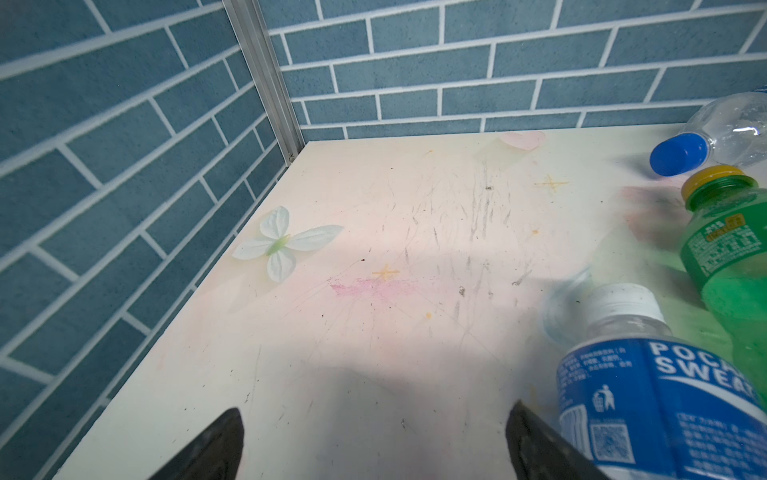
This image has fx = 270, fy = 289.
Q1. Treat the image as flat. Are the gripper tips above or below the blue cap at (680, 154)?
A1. below

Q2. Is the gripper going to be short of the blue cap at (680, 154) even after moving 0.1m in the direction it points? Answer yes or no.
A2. yes

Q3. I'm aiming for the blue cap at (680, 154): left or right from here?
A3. right

